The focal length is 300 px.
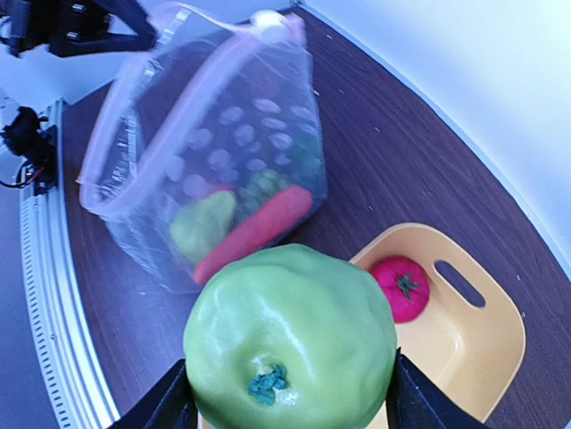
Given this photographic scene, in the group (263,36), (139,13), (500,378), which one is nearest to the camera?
(263,36)

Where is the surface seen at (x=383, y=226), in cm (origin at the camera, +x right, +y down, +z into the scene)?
(13.2, 2.0, 41.6)

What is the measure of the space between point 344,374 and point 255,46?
0.478 feet

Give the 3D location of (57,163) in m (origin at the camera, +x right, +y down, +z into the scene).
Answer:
(-0.502, -0.107, 0.514)

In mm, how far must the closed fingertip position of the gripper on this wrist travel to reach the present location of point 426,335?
322

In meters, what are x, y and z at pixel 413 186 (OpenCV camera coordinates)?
(0.191, -0.041, 0.442)

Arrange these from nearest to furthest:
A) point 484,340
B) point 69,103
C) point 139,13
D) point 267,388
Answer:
point 267,388, point 139,13, point 484,340, point 69,103

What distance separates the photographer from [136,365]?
343mm

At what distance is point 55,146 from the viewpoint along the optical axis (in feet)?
1.75

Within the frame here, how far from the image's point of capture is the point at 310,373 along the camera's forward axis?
70 mm

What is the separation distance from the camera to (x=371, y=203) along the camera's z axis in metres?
0.43

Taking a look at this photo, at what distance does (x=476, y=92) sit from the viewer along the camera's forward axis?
1.409 feet

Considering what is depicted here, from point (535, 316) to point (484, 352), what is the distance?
0.14m

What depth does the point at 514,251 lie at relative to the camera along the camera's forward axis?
384 millimetres

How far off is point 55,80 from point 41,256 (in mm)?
479

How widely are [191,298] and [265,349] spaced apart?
0.34 meters

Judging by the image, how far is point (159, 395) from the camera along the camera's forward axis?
0.218 feet

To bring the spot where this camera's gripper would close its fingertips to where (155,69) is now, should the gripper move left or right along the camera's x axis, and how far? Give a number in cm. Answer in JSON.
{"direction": "left", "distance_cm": 9.7}

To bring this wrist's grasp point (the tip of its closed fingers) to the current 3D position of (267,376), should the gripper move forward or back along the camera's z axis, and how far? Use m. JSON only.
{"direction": "back", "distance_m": 0.019}

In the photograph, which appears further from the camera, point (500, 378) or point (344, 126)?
point (344, 126)

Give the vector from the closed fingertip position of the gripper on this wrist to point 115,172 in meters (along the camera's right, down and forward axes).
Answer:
(-0.141, -0.086, 0.121)

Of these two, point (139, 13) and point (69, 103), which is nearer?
point (139, 13)

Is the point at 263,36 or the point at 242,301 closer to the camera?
the point at 242,301

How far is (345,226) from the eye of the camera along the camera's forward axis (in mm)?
420

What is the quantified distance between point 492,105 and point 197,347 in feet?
1.79

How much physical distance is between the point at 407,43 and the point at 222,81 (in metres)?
0.54

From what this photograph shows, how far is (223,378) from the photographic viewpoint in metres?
0.07
